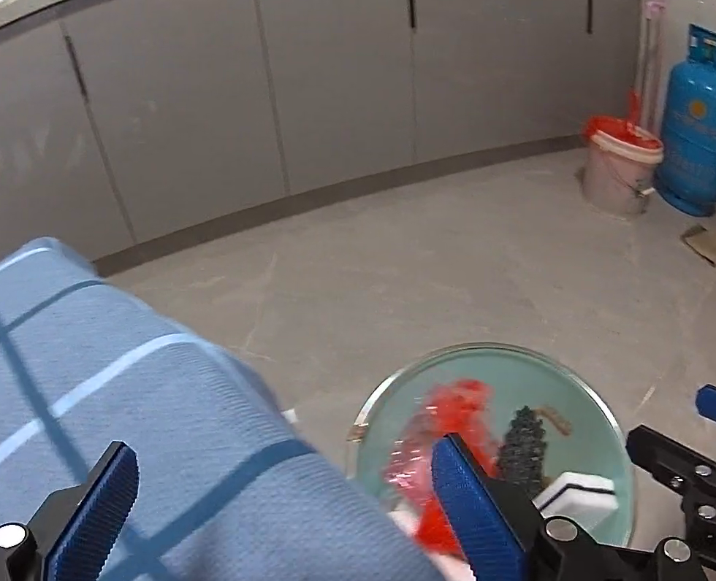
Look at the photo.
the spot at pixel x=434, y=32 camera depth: 1.10 meters
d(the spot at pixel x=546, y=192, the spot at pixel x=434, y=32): 0.62 meters
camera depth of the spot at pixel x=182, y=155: 1.00 meters
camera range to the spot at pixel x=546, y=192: 1.38 meters
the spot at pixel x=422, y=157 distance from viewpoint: 1.34 meters
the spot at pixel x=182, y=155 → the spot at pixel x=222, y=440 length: 0.97 meters
